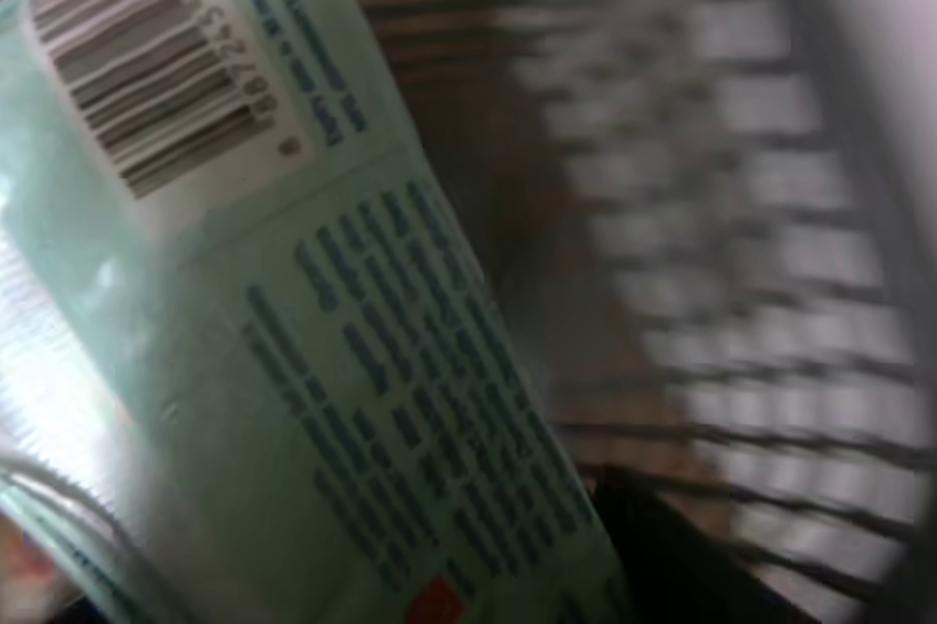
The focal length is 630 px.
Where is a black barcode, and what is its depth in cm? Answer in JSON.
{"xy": [156, 87], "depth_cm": 6.2}
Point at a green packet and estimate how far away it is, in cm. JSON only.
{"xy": [156, 313], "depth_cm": 6.2}
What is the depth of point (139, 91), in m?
0.062
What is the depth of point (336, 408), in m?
0.064
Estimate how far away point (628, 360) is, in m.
0.353
